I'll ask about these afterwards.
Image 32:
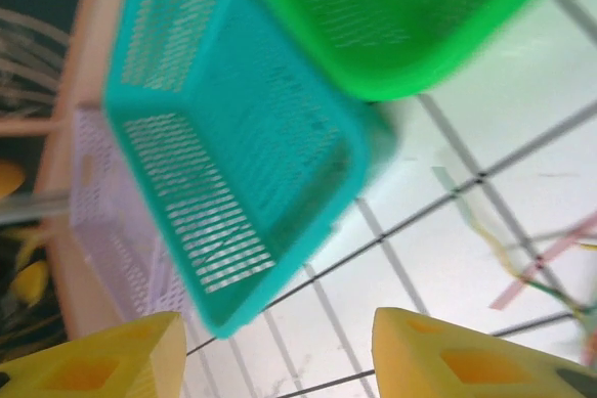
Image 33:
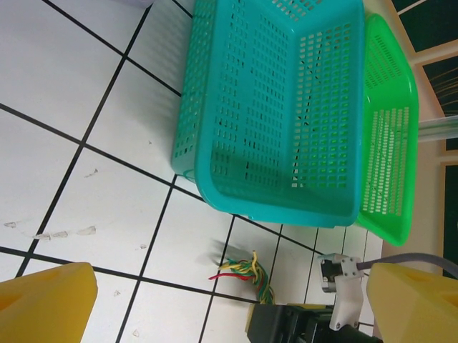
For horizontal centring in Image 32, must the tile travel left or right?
Left

